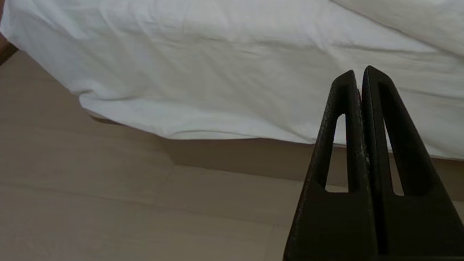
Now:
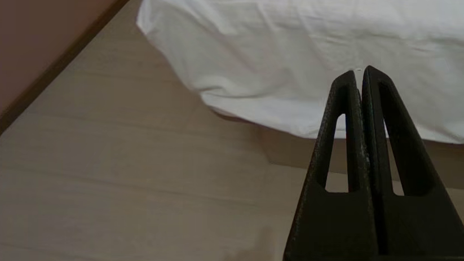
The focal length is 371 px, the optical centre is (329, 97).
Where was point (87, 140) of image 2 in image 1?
[4, 142]
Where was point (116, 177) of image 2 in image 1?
[26, 179]
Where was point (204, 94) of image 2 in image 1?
[81, 97]
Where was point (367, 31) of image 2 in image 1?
[199, 35]
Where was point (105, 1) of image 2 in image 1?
hidden
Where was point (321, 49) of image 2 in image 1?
[165, 52]
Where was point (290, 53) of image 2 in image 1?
[140, 57]
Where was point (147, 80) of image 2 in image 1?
hidden
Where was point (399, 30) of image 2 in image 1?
[226, 33]
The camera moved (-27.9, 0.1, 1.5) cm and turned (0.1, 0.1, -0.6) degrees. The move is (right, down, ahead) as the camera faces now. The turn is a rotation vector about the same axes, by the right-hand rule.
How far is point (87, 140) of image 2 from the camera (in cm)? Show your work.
Same point in image 1: (4, 142)
Lens distortion: too large to triangulate
Depth by eye ≈ 111.9 cm
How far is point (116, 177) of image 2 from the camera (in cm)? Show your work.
Same point in image 1: (26, 179)
Lens distortion: too large to triangulate
Depth by eye ≈ 103.0 cm
